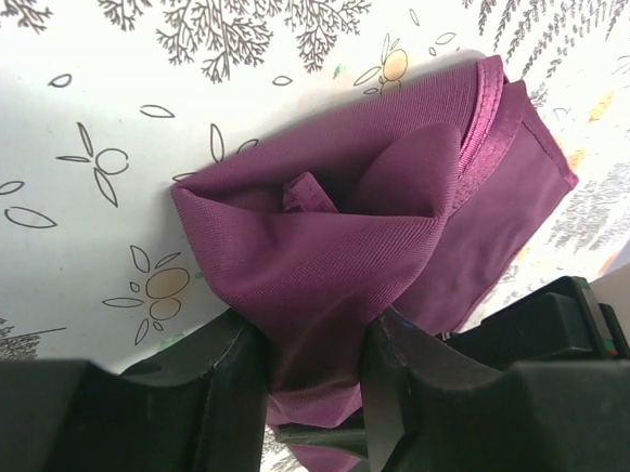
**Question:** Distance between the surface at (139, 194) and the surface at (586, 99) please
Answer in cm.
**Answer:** 23.3

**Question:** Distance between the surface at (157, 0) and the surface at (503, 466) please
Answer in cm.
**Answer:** 9.5

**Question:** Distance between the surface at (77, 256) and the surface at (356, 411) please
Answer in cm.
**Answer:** 11.3

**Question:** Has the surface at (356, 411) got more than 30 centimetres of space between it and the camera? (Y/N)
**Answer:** N

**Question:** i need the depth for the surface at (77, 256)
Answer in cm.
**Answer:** 10.2

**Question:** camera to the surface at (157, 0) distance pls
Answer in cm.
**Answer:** 8.3

